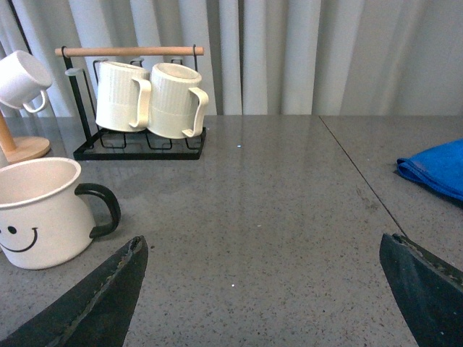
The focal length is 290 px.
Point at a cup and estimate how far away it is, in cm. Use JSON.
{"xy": [48, 225], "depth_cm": 26.9}
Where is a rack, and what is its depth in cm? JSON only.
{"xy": [105, 144], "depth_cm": 56.2}
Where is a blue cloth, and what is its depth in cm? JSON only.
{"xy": [436, 168], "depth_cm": 42.5}
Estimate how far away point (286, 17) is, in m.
0.64
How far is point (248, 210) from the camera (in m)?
0.38
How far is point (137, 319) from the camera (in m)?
0.25
